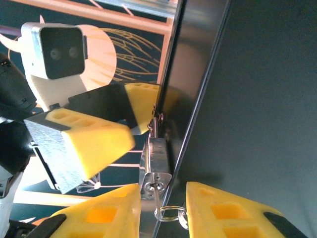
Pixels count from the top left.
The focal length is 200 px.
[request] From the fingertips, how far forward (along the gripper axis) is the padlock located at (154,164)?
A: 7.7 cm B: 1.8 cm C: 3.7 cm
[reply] B
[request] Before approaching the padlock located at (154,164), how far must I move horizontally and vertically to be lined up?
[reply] 0.4 cm to the left / 0.3 cm up
